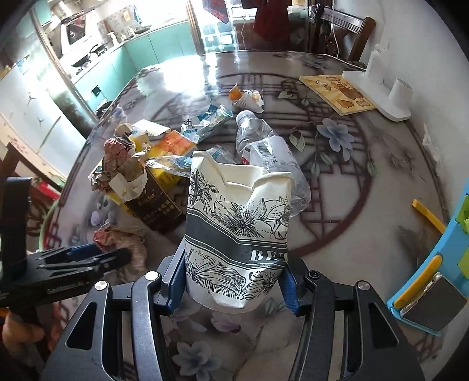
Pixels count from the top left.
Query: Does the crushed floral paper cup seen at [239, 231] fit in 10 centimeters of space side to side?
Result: Yes
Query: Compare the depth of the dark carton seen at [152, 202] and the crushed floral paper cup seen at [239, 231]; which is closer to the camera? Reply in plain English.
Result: In this photo, of the dark carton seen at [152, 202] and the crushed floral paper cup seen at [239, 231], the one closer to the camera is the crushed floral paper cup.
